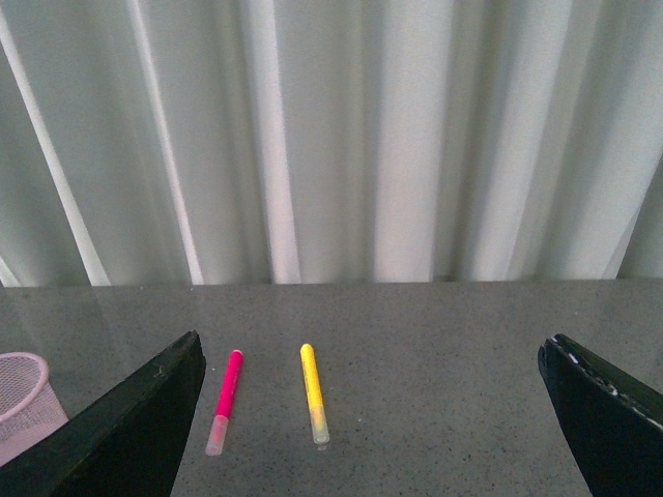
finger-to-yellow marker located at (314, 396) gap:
371 millimetres
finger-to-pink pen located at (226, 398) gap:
389 millimetres
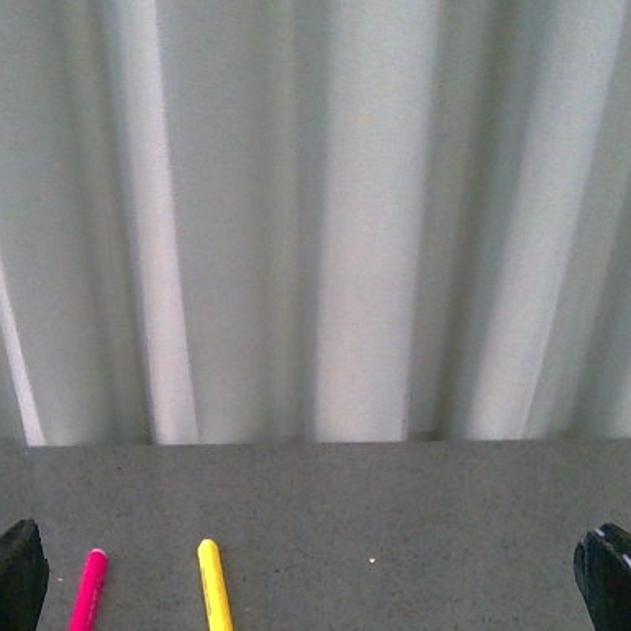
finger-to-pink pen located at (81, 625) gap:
389 millimetres
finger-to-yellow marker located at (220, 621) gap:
370 millimetres
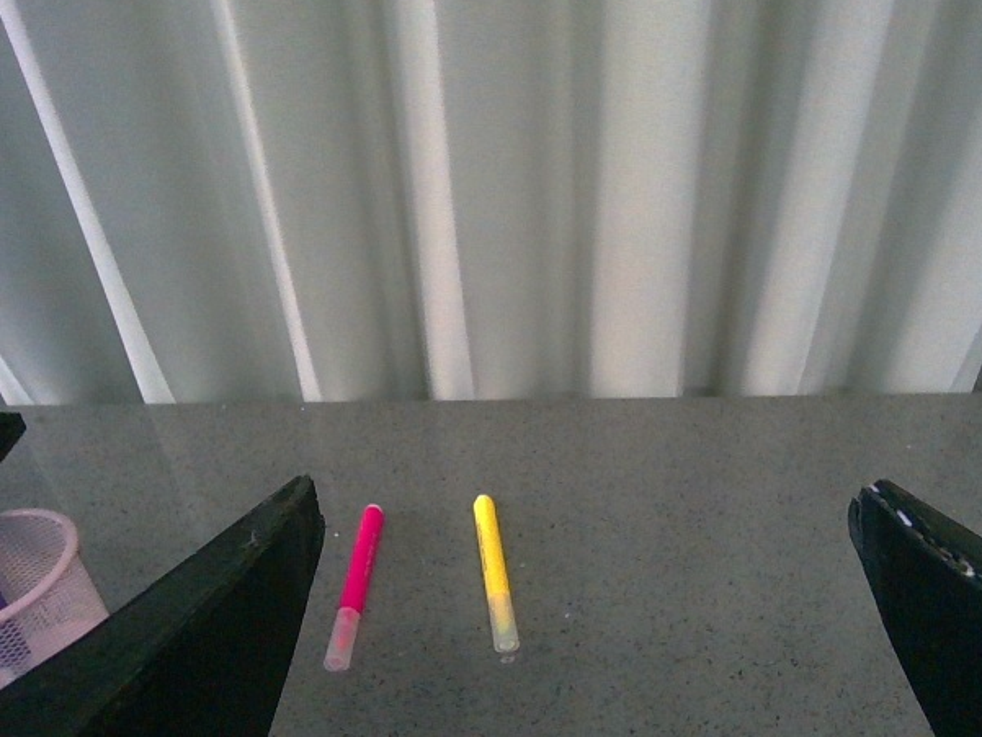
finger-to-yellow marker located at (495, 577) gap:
371 millimetres
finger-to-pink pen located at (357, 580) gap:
390 millimetres
